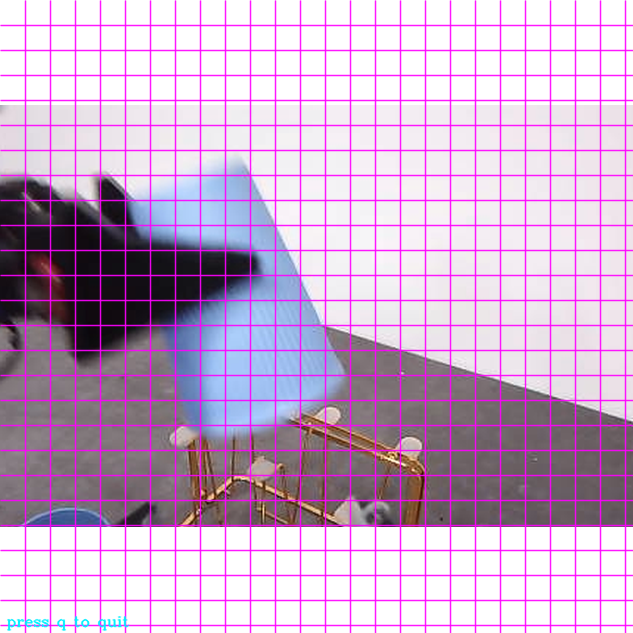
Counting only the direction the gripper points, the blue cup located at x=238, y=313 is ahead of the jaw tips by 0.19 m.
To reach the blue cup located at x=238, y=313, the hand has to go left.
